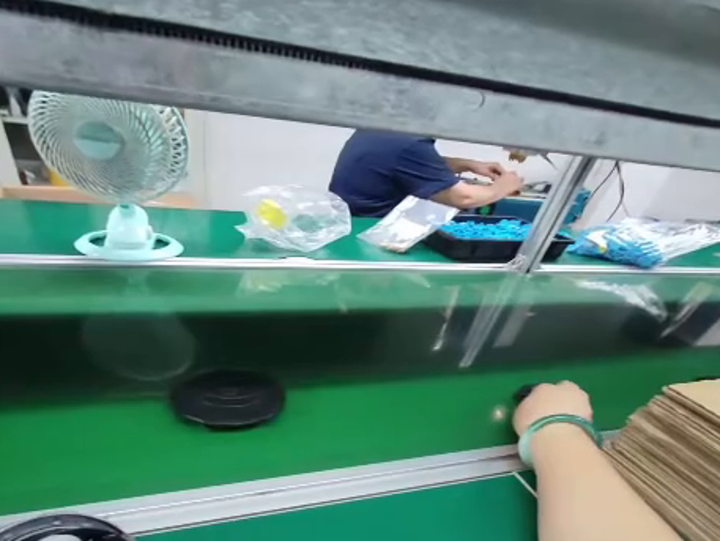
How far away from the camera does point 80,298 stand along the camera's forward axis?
97.0 centimetres

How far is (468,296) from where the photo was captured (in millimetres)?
1983

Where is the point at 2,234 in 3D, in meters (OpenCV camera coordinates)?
(-1.417, -0.178, 2.033)

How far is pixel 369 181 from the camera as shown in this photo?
58.91 inches

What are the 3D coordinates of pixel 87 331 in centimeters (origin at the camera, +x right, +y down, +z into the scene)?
(-55.0, 15.6, 96.5)

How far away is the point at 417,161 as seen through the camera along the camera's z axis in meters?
1.489

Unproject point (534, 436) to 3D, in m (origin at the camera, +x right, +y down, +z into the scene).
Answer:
(0.173, 0.211, 0.452)

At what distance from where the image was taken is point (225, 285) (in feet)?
3.519

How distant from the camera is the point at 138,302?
99.8 cm

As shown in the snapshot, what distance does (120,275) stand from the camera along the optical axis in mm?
973

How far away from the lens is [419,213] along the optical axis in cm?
123.1

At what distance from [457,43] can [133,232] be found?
717 millimetres

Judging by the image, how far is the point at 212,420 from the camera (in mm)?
446
